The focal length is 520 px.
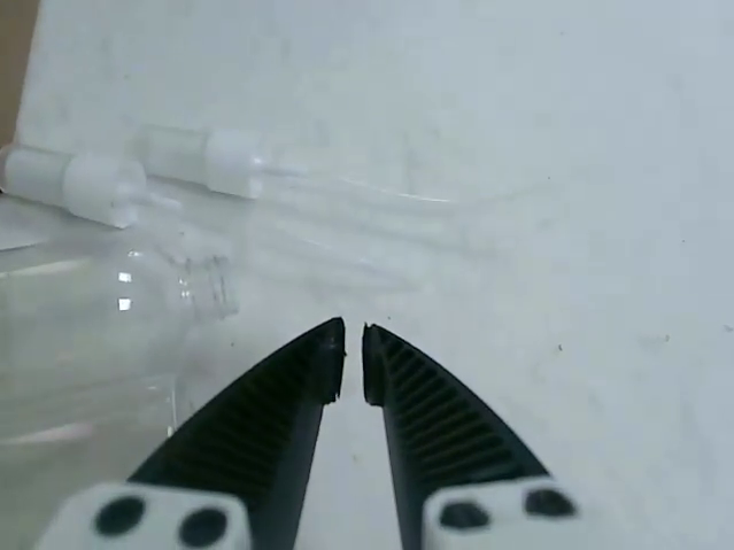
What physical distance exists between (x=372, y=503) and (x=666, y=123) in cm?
21.2

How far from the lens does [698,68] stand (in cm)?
25.8

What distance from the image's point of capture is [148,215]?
20.0 cm

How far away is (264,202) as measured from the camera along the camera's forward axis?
0.682ft

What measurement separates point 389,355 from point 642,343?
12.9cm

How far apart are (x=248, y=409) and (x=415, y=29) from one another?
20.2 cm

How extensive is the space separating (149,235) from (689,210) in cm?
22.5

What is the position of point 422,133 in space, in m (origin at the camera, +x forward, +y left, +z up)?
(0.221, -0.024, 0.060)

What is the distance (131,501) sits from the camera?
77 millimetres

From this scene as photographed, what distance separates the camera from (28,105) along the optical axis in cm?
20.8

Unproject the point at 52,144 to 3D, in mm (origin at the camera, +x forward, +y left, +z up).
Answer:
(202, 121, 50)

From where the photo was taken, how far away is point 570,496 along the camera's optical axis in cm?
7.8

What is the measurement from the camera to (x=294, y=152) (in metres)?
0.212

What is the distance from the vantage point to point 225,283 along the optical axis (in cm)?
19.6

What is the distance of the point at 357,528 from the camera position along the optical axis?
17.0 cm

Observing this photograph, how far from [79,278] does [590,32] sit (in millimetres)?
256

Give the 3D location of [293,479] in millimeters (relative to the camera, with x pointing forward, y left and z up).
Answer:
(98, 14, -39)

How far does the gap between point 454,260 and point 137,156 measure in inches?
5.11
